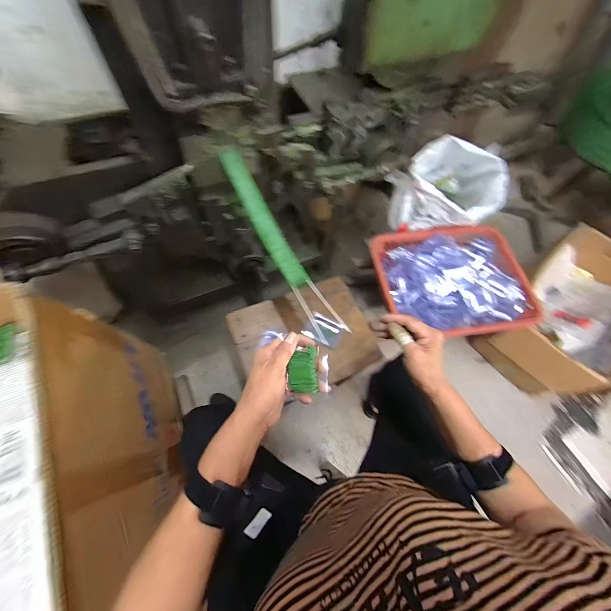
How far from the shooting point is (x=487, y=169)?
3.063 ft

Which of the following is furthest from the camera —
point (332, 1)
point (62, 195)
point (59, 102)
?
point (332, 1)

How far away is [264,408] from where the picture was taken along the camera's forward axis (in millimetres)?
301

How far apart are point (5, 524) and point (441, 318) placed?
0.996 metres

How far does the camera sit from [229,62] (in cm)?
41.5

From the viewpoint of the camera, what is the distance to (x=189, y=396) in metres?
0.982

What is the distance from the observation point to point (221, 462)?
0.276 meters

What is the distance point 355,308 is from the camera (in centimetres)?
70.1

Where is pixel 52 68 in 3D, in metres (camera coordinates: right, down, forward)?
(-0.734, -0.689, 0.779)

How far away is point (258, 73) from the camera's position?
43.1cm

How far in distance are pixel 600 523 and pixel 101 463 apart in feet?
5.332

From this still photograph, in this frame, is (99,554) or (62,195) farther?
(62,195)

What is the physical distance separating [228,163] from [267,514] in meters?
0.597

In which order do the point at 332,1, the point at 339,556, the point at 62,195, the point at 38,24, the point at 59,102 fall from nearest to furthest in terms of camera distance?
the point at 339,556 → the point at 62,195 → the point at 38,24 → the point at 59,102 → the point at 332,1

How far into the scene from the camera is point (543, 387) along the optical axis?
3.253ft

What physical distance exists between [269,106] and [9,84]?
799 mm

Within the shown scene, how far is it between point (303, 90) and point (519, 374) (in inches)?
49.43

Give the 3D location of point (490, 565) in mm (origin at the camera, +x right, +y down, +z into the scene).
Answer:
(151, 213, 220)

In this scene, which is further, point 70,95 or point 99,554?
point 70,95

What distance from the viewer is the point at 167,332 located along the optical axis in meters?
0.994

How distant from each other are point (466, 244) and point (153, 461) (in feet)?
3.759

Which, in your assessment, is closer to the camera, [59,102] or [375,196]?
[59,102]

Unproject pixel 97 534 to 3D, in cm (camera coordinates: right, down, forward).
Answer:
(-26.2, 28.9, 33.9)
